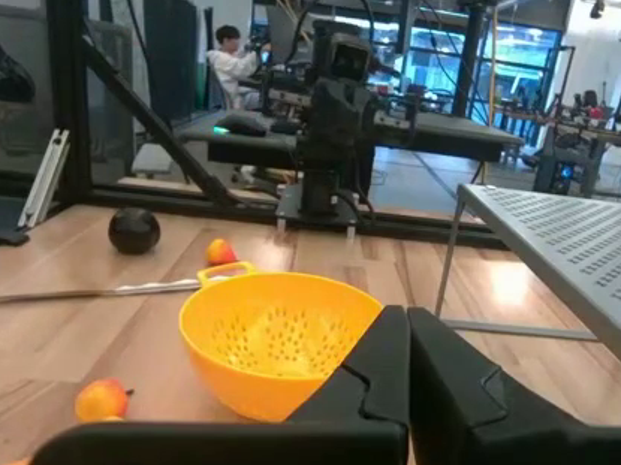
Tell me the distance from the camera to pixel (285, 190). (Unit: cm) Digits only.
85.4
Tell me the distance from the camera to pixel (148, 127). (Unit: cm) Digits only.
72.8
Tell me the distance from the camera to pixel (108, 382). (Unit: cm) Digits only.
33.5
Tell me the distance from the camera to pixel (531, 14). (Unit: cm) Digits only.
491.2
Tell me the distance from the camera to pixel (525, 63). (Unit: cm) Digits only.
494.0
Tell me the distance from the camera to pixel (62, 93). (Unit: cm) Digits only.
71.7
Quick one: depth of pixel (126, 280) in cm? Digits only.
54.6
